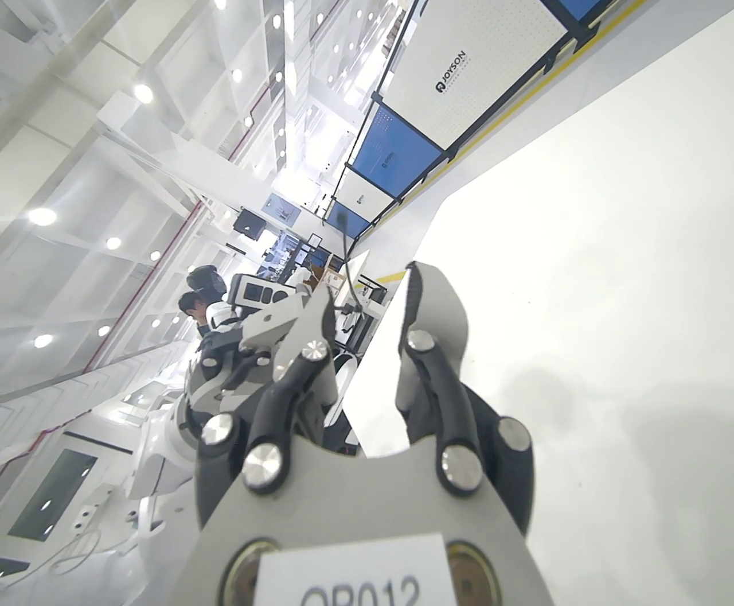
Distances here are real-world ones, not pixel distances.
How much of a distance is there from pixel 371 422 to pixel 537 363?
0.308 meters

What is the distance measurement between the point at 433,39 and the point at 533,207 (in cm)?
255.5

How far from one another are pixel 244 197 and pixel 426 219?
3371 mm

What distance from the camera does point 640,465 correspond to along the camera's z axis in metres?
0.154

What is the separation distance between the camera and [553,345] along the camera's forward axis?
23.7cm

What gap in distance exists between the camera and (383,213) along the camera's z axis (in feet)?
15.376

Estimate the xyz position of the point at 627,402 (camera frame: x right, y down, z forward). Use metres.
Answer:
(0.172, 0.077, 0.174)

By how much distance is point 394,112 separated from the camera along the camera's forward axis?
278.9 centimetres

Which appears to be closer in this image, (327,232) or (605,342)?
(605,342)

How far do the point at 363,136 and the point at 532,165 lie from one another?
11.163 ft

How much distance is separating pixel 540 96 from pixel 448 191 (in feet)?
3.003

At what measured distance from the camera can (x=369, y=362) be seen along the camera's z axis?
23.12 inches

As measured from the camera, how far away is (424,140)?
2946 mm

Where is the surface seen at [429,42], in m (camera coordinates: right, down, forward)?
(0.473, -2.005, 2.104)

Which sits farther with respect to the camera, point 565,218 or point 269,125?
point 269,125

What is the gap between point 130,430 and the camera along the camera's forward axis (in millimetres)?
5077

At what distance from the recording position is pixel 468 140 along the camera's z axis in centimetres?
272.6

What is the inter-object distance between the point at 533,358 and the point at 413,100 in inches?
120.10

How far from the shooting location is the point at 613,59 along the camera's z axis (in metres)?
1.364

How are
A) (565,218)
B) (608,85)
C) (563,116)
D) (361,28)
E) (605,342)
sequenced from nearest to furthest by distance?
(605,342) → (565,218) → (608,85) → (563,116) → (361,28)

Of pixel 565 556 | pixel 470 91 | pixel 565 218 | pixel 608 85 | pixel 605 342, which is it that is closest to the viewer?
pixel 565 556

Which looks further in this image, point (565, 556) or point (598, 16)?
point (598, 16)

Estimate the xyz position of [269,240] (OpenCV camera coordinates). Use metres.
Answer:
(-2.236, -1.070, 5.694)
